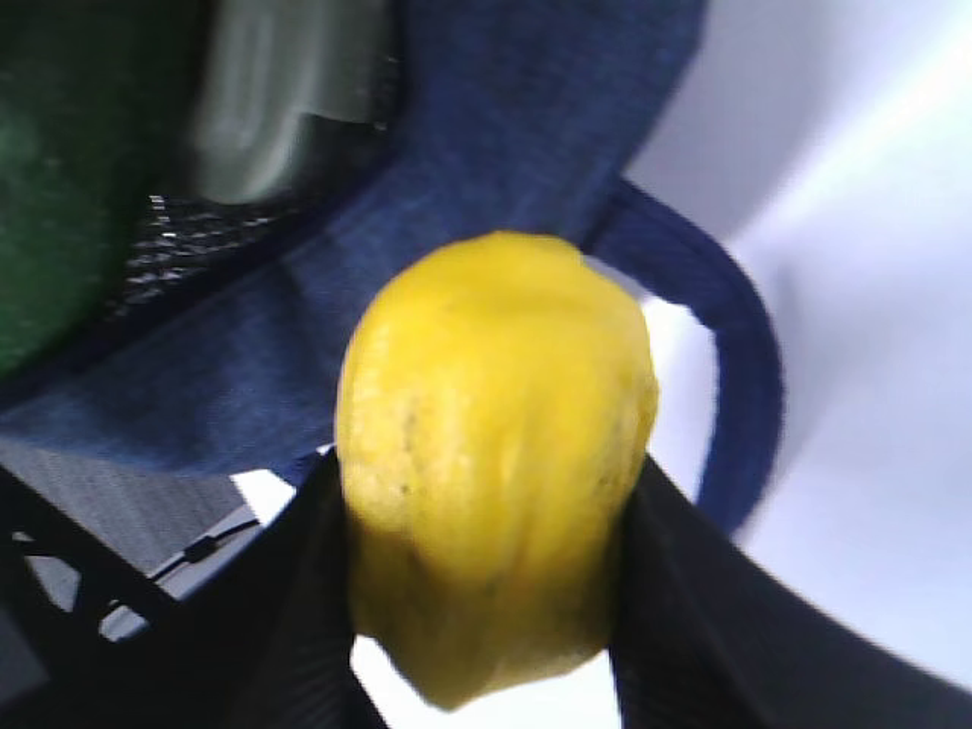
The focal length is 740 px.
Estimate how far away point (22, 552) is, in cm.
39.0
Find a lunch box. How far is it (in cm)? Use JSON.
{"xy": [274, 91], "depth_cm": 15.2}
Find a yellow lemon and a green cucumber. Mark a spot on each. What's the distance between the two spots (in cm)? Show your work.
Yellow lemon: pixel (494, 456), depth ~ 9.3 cm
Green cucumber: pixel (53, 198), depth ~ 13.5 cm
Difference across the image ~ 8.8 cm
Depth difference = 13.5 - 9.3 = 4.2 cm
Straight-line distance = sqrt(difference across the image**2 + depth difference**2) = sqrt(8.8**2 + 4.2**2) = 9.8 cm
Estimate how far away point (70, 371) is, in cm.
15.4
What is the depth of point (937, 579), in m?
0.162
